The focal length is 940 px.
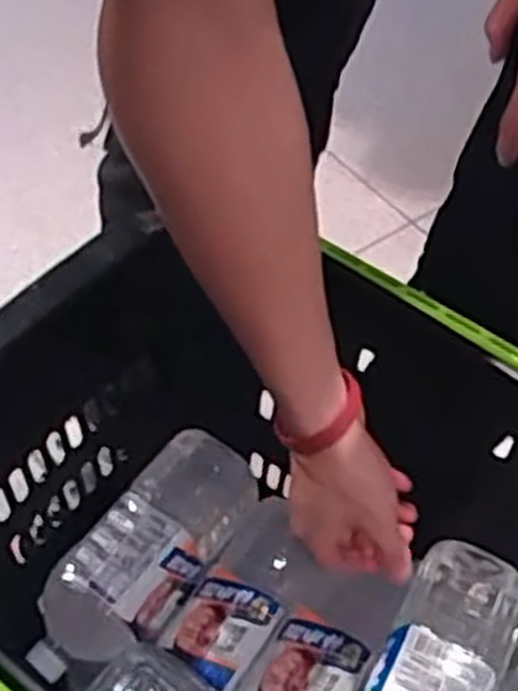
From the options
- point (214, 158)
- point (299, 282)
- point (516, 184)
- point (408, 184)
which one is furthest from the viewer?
point (408, 184)

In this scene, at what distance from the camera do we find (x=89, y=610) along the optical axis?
75.2 cm

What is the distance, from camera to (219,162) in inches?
17.47

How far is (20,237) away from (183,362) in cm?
67.4

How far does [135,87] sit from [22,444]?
31.7 centimetres

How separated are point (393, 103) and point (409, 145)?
66 mm

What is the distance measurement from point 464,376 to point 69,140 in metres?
0.980

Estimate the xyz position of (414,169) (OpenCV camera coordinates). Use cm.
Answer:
(23.1, -26.0, 138.1)

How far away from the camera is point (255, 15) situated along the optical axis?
41.1 centimetres

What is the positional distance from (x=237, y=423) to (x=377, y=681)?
0.853 ft

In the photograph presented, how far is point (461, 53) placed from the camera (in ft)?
4.554

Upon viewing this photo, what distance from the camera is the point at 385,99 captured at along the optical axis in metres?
1.378

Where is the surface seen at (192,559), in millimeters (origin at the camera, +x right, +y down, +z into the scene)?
(-55, 176, 774)

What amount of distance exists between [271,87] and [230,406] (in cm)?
39.9

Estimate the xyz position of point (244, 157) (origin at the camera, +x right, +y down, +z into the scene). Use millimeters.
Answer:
(-7, -90, 449)

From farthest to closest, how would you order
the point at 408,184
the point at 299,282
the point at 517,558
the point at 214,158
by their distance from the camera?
1. the point at 408,184
2. the point at 517,558
3. the point at 299,282
4. the point at 214,158

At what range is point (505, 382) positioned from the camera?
0.630 m

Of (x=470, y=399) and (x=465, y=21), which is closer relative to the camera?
(x=470, y=399)

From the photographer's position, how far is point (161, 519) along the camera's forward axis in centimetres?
75.2

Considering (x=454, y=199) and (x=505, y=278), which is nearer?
(x=505, y=278)

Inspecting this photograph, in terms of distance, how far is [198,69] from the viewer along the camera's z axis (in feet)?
1.356

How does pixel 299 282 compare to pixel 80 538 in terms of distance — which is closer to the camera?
pixel 299 282

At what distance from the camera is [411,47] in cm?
138.3
